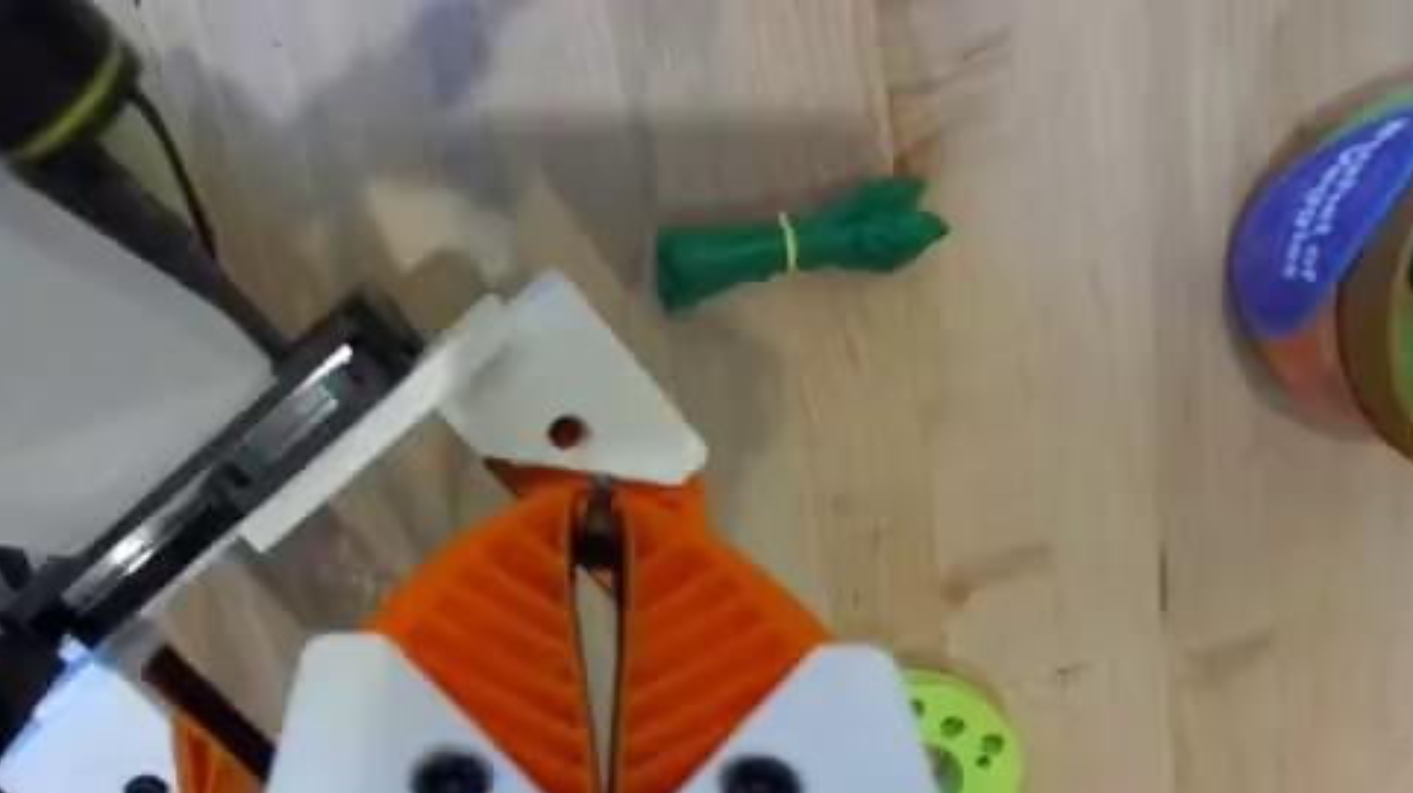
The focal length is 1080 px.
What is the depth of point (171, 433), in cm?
20.0
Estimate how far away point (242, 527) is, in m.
0.22
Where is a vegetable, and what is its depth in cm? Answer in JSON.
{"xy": [800, 239], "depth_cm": 36.8}
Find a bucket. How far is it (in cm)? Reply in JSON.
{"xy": [1385, 251], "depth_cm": 30.9}
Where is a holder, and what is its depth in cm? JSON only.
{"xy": [277, 442], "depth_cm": 21.2}
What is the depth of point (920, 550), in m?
0.43
